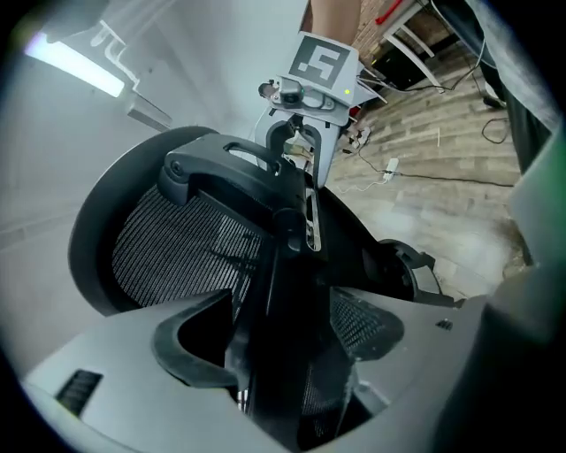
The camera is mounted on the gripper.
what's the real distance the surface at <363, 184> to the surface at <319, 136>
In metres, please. 2.345
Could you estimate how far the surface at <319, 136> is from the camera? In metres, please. 0.159
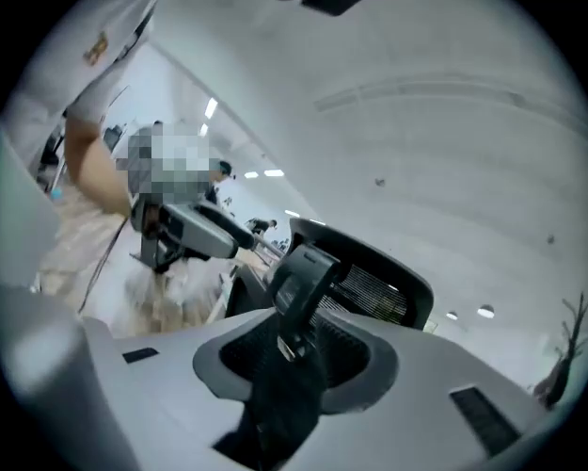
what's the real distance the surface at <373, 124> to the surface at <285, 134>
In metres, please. 2.058
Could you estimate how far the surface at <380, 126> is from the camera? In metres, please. 2.501
